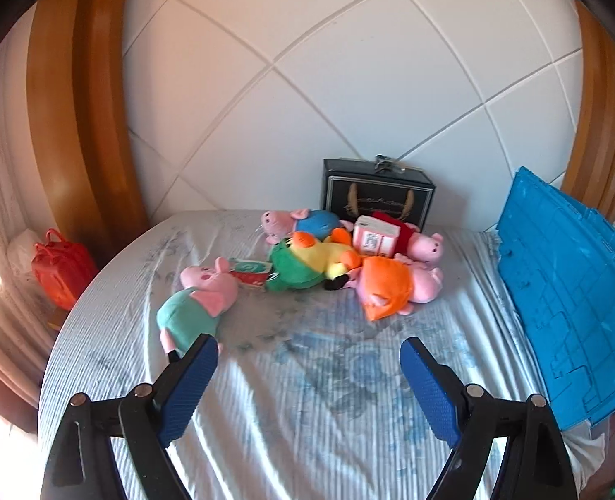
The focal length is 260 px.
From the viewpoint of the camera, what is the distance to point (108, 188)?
1.883ft

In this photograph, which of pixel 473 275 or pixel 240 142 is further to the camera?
pixel 240 142

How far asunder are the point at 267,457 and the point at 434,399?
301 mm

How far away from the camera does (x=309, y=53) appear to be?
19.28 inches

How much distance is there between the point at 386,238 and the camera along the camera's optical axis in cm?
48.2

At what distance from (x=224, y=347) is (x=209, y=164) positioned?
1.701 feet

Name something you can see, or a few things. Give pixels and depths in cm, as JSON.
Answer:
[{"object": "white padded headboard", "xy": [349, 92], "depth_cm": 54.9}, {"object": "bed", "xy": [316, 402], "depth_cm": 32.5}]

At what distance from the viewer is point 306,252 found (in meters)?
0.47

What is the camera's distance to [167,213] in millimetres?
768

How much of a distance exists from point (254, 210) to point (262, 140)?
21.9cm

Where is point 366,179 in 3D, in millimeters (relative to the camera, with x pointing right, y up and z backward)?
(134, 164, -561)

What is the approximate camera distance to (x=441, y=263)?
0.59 metres

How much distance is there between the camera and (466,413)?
2.28 inches

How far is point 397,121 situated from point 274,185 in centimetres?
38.9

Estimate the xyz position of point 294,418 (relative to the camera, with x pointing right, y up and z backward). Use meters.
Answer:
(-0.019, -0.236, -0.303)

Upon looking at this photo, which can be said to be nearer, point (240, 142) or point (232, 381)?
point (232, 381)

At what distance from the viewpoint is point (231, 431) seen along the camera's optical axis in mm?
277

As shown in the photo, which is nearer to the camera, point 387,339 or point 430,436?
point 430,436
